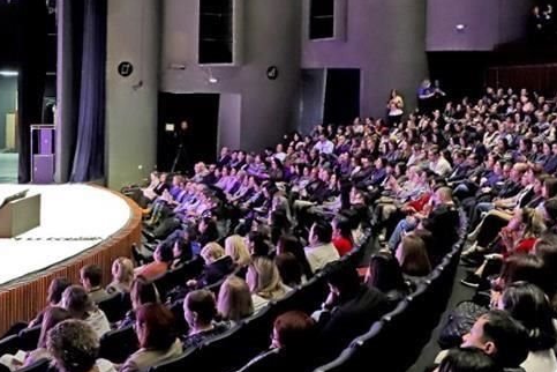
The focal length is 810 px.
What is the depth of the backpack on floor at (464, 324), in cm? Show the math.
Opposite edges: (477, 302), (438, 346)
Real span: about 27.2 cm
Span in pixels = sqrt((477 - 438)^2 + (346 - 302)^2) = 59 px
Depth = focal length * real span / span in pixels = 810 * 27.2 / 59 = 373.4 cm
